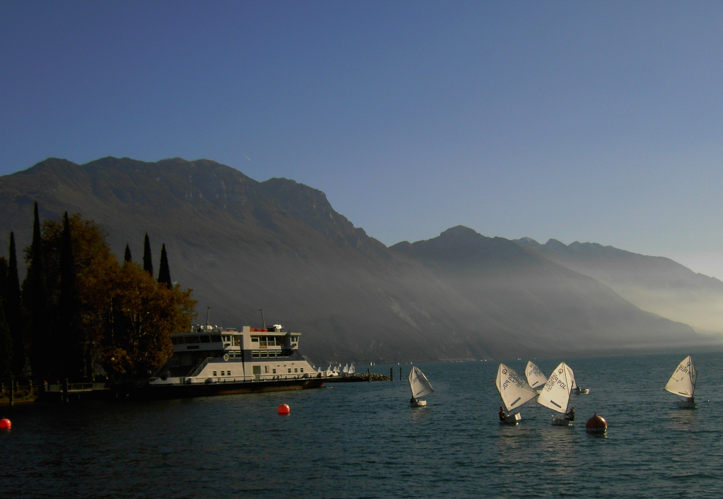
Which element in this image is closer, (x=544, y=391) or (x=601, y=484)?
(x=601, y=484)

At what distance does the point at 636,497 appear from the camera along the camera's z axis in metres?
31.3

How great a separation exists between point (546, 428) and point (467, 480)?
1979 centimetres

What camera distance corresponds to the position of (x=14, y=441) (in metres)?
52.8

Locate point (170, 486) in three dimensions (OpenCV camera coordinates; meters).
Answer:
(-10.30, 12.72, 35.22)

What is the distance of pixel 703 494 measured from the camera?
31.6 m

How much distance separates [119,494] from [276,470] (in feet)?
30.8

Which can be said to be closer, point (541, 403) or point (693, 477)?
point (693, 477)

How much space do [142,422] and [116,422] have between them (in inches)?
96.8

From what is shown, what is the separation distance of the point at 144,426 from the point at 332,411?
836 inches

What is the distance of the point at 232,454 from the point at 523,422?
26147 mm

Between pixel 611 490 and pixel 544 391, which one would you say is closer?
pixel 611 490

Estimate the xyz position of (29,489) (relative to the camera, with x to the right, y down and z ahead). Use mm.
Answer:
(-18017, 12993, 35562)

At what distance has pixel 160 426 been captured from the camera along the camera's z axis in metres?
59.9

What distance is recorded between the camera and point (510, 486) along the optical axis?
34.0 meters

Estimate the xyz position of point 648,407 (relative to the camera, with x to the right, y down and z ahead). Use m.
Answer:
(30.08, 16.56, 68.62)

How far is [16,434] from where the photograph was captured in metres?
56.8

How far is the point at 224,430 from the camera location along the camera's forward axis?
5653cm

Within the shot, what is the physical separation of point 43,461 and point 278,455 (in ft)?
50.8

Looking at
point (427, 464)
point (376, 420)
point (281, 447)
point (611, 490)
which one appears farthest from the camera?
point (376, 420)

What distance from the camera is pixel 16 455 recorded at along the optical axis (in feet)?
151

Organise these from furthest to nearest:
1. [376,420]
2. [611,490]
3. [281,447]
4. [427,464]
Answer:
[376,420]
[281,447]
[427,464]
[611,490]

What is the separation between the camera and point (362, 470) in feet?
128
